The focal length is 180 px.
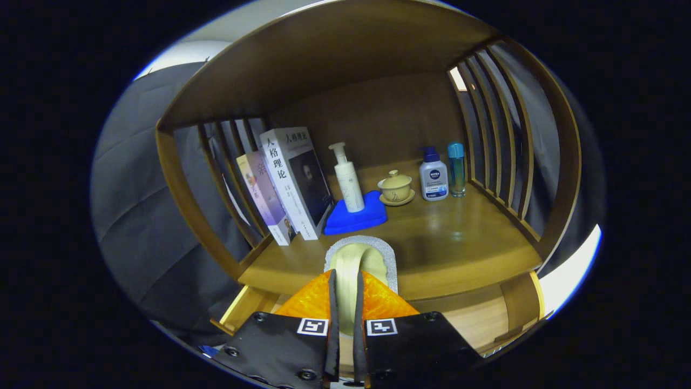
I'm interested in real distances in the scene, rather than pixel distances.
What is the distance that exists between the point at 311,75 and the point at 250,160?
22.7 cm

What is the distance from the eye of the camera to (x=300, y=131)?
37.3 cm

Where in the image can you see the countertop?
(459, 243)

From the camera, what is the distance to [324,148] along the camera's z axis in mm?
455

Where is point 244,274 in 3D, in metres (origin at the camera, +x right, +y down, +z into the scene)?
(-0.217, 0.172, 0.288)

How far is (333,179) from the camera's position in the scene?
48.9cm

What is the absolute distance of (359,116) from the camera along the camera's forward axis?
40.1 cm

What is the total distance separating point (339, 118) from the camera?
0.411 meters

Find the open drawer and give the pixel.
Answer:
(475,319)

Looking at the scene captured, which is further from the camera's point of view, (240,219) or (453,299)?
(240,219)

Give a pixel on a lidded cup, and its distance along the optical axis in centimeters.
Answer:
(395, 187), 37.3 centimeters

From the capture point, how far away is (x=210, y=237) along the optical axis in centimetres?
23.7

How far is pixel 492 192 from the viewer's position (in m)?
0.300

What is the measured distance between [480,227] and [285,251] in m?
0.386

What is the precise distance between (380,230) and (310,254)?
0.481 feet

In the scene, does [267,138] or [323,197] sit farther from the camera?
[323,197]

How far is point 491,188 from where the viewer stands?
0.997ft

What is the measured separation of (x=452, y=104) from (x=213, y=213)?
1.040 metres

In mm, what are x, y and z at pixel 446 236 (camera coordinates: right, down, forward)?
(165, 69, 266)

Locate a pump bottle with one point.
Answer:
(348, 181)

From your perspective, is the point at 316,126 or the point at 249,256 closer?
the point at 249,256
